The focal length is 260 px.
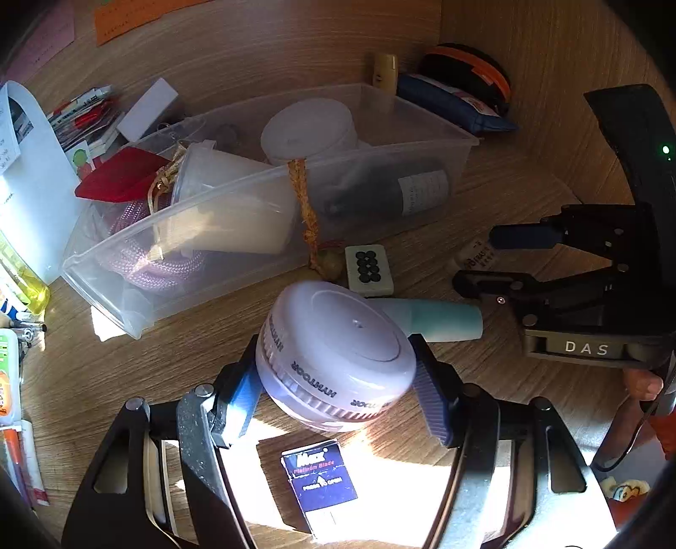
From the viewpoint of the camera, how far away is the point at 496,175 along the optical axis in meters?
0.242

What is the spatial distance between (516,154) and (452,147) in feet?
0.905

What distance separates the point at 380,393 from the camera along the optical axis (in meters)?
0.076

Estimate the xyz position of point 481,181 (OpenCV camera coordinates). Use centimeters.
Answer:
(15.2, -9.7, 23.2)

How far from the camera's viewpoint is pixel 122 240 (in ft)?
0.275

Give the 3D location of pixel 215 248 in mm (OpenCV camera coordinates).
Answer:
(-62, -13, 122)

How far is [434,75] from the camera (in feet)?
0.956

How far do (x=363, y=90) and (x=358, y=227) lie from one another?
170 mm

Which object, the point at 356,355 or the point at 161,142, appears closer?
the point at 356,355

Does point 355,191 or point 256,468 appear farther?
point 355,191

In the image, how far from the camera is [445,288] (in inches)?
6.07

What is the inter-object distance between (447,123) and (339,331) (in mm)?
160

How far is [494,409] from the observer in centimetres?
6.2

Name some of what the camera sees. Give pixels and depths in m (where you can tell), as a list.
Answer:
- clear plastic bin (423, 144)
- small blue blade box (318, 477): 0.086 m
- round lilac container (338, 359): 0.076 m

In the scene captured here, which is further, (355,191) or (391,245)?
(391,245)

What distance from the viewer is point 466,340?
0.132 m

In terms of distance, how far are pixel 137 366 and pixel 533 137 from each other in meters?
0.511

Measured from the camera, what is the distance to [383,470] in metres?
0.094
